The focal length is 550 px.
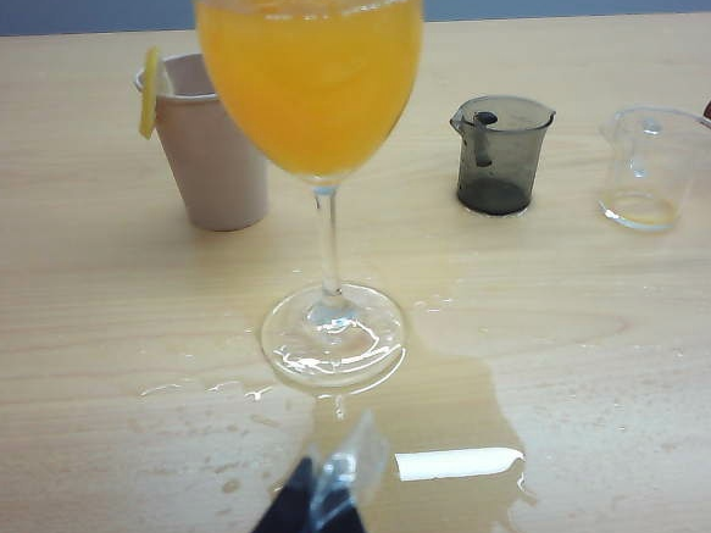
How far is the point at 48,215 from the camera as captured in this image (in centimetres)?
37.7

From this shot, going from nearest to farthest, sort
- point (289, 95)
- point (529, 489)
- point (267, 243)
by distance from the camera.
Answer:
point (289, 95), point (529, 489), point (267, 243)

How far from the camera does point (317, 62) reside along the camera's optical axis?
166mm

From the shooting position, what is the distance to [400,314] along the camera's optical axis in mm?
293

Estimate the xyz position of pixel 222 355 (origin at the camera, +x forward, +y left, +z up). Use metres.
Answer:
(0.274, 0.065, -0.044)

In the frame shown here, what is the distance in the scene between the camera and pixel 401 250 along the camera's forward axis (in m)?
0.337

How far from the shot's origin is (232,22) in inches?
6.44

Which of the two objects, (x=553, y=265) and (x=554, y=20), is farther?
(x=554, y=20)

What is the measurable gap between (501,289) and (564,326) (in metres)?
0.039

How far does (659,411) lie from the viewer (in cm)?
24.1

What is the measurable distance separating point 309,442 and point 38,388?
0.131 meters

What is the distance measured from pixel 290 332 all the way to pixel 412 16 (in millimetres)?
165

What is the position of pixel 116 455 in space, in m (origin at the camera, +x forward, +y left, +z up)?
(0.233, 0.098, -0.078)

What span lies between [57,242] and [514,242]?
0.284 m

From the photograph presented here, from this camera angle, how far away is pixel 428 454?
0.229 metres

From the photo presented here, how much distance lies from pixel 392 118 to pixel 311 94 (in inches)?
1.31

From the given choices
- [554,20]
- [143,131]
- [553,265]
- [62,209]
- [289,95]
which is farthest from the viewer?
[554,20]

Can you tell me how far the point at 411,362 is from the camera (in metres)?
0.266

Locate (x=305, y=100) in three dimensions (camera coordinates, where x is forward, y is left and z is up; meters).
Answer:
(0.173, 0.016, 0.052)

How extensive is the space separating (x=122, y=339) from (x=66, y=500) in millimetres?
85

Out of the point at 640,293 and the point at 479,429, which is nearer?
the point at 479,429

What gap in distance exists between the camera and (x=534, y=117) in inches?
14.02
